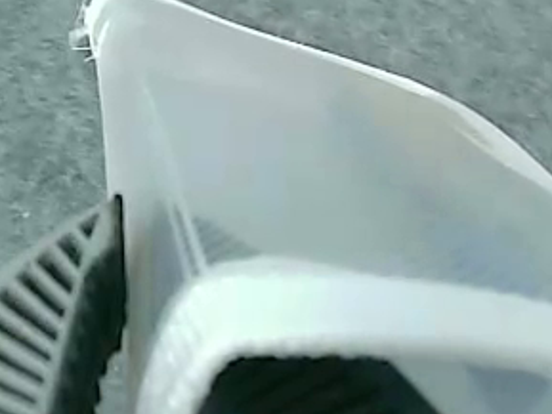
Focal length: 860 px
quick q: the surface at x=100, y=311 farther from cam than the surface at x=411, y=20?
no
How far into the scene is the surface at x=2, y=0, counting from the camera? No need to be exact. Tell me briefly.
The surface at x=2, y=0 is at a depth of 279 mm.
What's the range from the camera to the surface at x=484, y=33? No need to be exact. Tell me briefly.
The depth of the surface at x=484, y=33 is 318 mm.
Which is closest to the camera between the surface at x=144, y=281 and the surface at x=241, y=16? Use a full sentence.
Comparing the surface at x=144, y=281 with the surface at x=241, y=16, the nearer to the camera is the surface at x=144, y=281.
Checking: how far is the surface at x=31, y=84 from my camera right now? No need to be exact. Answer in a sentence.
The distance between the camera and the surface at x=31, y=84 comes out to 274 mm.
Tell me the distance between the surface at x=100, y=311 and the surface at x=484, y=33. No need to be exact. Use a full sentence.
The distance of the surface at x=100, y=311 from the surface at x=484, y=33 is about 238 mm.
How far do you reckon the surface at x=144, y=281 is from the surface at x=411, y=20? No need to be exact. Use a full sentence.
The vector from the surface at x=144, y=281 to the surface at x=411, y=20 has a length of 207 mm.
I'd like to know the distance between the surface at x=31, y=84 and the surface at x=241, y=16. No need to be exact. Use a full sentence.
The straight-line distance between the surface at x=31, y=84 and the surface at x=241, y=16 is 76 mm.
